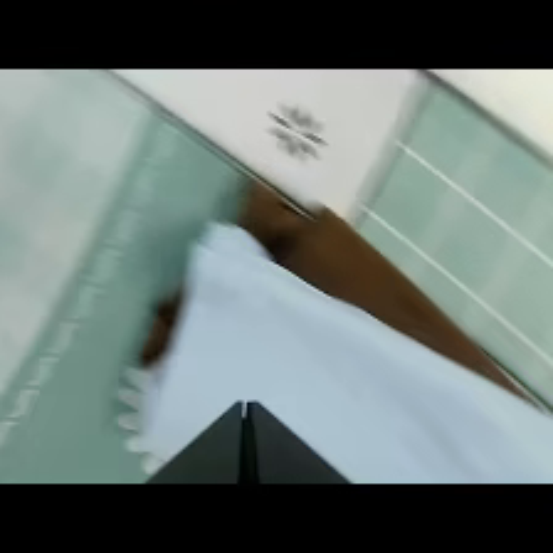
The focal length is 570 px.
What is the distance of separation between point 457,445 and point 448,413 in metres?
0.024

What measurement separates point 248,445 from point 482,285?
32.6 centimetres

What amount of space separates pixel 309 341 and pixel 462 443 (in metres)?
0.128

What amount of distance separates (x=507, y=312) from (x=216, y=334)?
22.1 cm

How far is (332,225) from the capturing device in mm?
411

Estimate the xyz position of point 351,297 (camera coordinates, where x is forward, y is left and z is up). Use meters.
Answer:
(0.406, -0.080, 0.007)

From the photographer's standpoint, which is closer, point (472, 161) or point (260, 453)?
point (260, 453)

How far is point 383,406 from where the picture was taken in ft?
1.310

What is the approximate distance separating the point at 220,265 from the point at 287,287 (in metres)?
0.049

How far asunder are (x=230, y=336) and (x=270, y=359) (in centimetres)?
3.2

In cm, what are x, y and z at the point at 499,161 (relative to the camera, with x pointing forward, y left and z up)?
(42.4, -19.4, 10.9)

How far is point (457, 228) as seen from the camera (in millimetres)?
430

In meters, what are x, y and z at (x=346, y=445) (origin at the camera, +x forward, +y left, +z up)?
(0.401, -0.076, -0.098)

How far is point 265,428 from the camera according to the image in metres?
0.168

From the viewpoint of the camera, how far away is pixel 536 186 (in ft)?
1.379

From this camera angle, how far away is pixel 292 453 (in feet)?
0.487

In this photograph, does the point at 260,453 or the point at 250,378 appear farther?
the point at 250,378

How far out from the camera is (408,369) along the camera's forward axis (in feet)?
1.293

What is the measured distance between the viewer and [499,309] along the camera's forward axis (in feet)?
1.408

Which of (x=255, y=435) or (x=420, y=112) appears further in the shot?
(x=420, y=112)

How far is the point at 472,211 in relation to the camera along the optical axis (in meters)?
0.428
